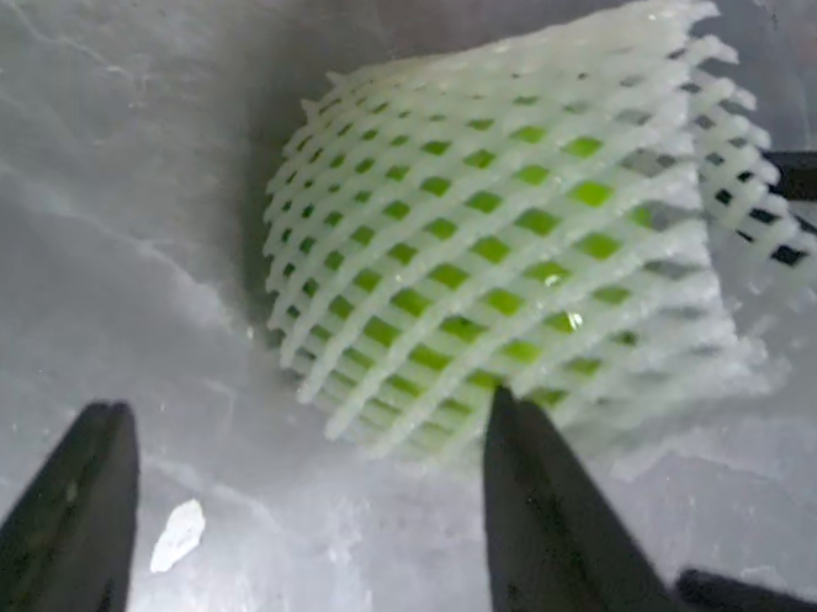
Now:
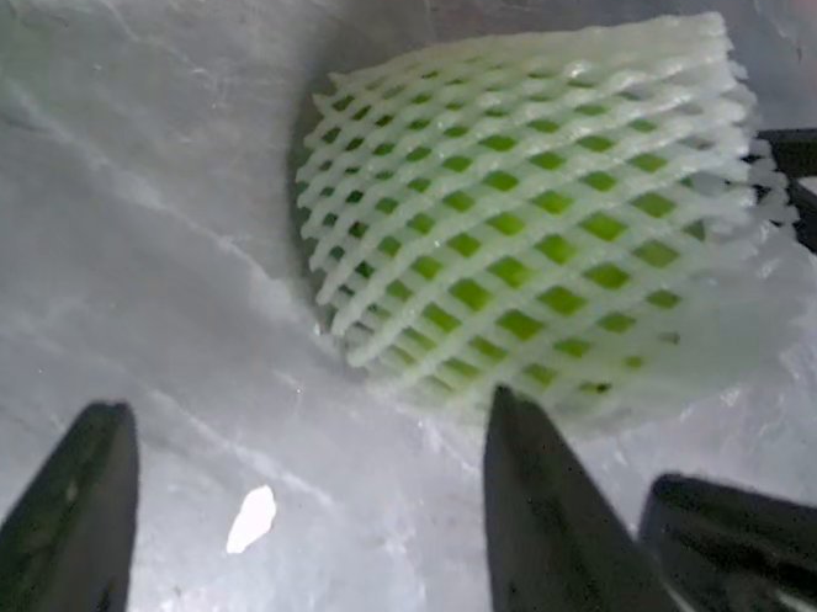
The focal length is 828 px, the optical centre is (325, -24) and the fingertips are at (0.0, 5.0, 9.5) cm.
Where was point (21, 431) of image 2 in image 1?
out of view
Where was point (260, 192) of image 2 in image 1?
[185, 193]
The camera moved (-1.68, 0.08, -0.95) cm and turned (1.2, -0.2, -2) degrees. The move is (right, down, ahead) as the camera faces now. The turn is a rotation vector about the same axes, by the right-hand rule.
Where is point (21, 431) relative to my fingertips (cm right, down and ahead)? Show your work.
Same point in image 1: out of view, so can't triangulate
Depth ≈ 14.5 cm
Right of the camera ≈ -5.3 cm
Down from the camera ≈ 7.5 cm
Offset = (right, down, depth) - fingertips = (-5.3, 7.5, 14.5) - (0.0, 5.0, 9.5) = (-5.3, 2.5, 5.0) cm
Between the fingers? no
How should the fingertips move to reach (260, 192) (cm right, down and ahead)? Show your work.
Same point in image 1: (185, 193)
Lens distortion: small
Corrected for the turn = (185, 193) rotated by (-1.2, 0.2, 2) degrees = (179, 206)
Shift in x = 179 - 260 = -81 px
Pixels from centre = 179 - 325 = -146 px
Depth = (focal length · move right - pixels from centre · move ahead) / shift = (828 · (-1.68) - (-146) · (-0.95)) / (-81) = (-1391.04 - 138.7) / (-81) = -1529.74 / (-81) = 18.9 cm
Right of the camera ≈ -1.5 cm
Down from the camera ≈ 4.6 cm
Offset = (right, down, depth) - fingertips = (-1.5, 4.6, 18.9) - (0.0, 5.0, 9.5) = (-1.5, -0.4, 9.4) cm
Between the fingers? no
